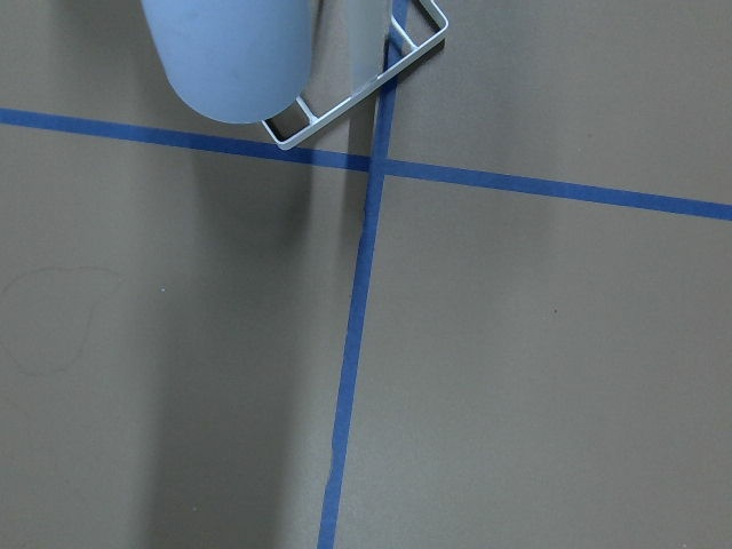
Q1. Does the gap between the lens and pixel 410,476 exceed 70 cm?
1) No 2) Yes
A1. 1

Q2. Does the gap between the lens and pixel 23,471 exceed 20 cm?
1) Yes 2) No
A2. 1

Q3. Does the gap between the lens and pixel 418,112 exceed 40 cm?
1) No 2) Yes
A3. 1

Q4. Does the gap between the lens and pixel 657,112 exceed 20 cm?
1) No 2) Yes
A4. 2

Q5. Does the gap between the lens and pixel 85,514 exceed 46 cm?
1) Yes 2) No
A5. 2

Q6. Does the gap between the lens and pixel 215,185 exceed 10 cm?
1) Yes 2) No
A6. 1

